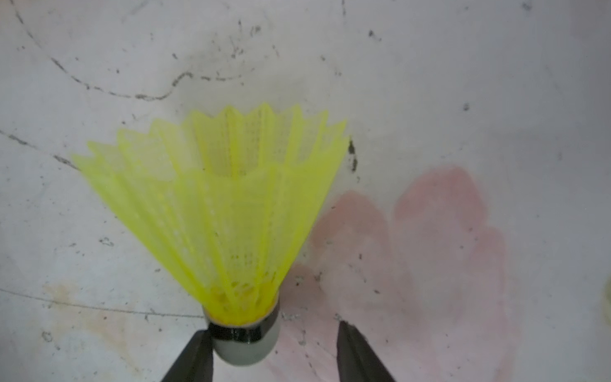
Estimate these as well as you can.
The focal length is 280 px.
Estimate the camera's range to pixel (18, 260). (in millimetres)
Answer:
I'd estimate 103 mm.
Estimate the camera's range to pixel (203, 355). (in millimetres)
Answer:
I'd estimate 81 mm.
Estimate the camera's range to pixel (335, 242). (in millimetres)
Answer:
I'd estimate 108 mm.
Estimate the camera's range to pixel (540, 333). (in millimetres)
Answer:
I'd estimate 117 mm.
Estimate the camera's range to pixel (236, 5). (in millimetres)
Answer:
I'd estimate 94 mm.
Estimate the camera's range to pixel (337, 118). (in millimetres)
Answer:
I'd estimate 102 mm.
